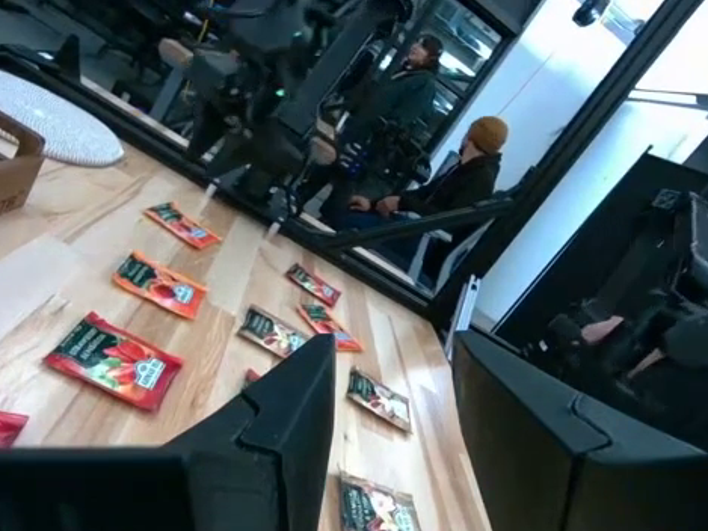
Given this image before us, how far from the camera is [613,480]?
51mm

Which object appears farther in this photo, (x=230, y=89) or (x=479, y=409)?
(x=230, y=89)

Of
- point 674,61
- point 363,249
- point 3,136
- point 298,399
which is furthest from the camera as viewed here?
point 674,61

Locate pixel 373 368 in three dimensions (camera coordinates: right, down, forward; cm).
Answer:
(2.2, 11.8, 55.8)

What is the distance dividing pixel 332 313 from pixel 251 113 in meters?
0.255

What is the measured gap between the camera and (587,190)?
3369 mm

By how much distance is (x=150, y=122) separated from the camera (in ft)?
2.671

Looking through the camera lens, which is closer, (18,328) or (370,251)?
(18,328)

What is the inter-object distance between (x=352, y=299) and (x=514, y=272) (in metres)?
3.071

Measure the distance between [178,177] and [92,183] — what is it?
0.178 m

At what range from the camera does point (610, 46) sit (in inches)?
136.32

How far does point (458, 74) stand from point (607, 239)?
1638mm

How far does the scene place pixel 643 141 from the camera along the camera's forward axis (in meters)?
3.285

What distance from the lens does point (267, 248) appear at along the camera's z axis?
672mm

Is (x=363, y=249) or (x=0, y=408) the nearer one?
(x=0, y=408)

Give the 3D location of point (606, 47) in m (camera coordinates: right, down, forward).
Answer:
(1.790, -1.549, 3.468)

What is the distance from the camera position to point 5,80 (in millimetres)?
595

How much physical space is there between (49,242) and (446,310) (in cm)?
59.5

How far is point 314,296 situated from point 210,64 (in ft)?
0.966

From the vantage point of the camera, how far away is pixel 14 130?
0.392 m

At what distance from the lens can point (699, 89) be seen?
3113 millimetres

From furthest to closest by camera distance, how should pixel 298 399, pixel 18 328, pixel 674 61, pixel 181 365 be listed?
pixel 674 61 > pixel 181 365 > pixel 18 328 > pixel 298 399

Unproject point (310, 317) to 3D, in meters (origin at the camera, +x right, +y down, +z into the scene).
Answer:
(-0.051, 0.061, 0.569)
